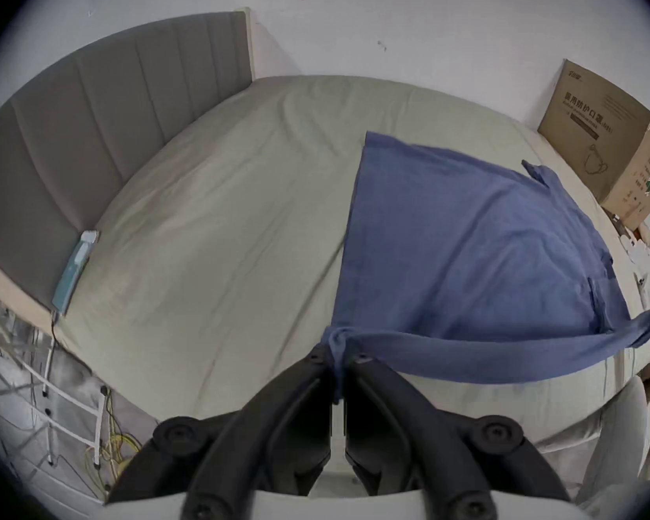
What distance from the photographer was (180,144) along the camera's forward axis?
1.419 feet

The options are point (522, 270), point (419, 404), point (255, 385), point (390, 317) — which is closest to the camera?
point (419, 404)

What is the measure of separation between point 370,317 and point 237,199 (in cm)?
24.5

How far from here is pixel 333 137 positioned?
1.320ft

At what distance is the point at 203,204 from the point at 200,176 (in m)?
0.087

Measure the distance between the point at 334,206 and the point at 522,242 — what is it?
30.7 centimetres

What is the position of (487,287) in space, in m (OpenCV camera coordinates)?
(0.197, 0.036, 0.225)

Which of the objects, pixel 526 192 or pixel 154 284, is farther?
pixel 526 192

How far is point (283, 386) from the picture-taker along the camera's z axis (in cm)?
7.3

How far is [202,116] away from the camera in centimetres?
53.7

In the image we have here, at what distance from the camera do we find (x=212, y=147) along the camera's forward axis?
0.400 metres

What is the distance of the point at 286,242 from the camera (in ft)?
0.858

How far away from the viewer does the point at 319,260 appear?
0.247m

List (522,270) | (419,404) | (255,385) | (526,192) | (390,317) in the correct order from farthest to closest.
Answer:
(526,192) → (522,270) → (390,317) → (255,385) → (419,404)

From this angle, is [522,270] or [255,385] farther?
[522,270]

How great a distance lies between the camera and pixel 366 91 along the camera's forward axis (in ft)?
2.022

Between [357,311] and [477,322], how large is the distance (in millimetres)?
137

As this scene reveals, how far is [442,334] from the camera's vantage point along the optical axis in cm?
19.9

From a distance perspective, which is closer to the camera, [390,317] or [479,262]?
[390,317]

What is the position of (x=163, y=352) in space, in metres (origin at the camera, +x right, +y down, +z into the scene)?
(-0.173, 0.100, 0.187)

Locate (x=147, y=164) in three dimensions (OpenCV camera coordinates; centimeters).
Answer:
(-43.4, -22.5, 39.9)

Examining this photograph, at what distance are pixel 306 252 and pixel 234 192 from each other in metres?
0.163

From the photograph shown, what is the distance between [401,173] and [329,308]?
0.256 meters
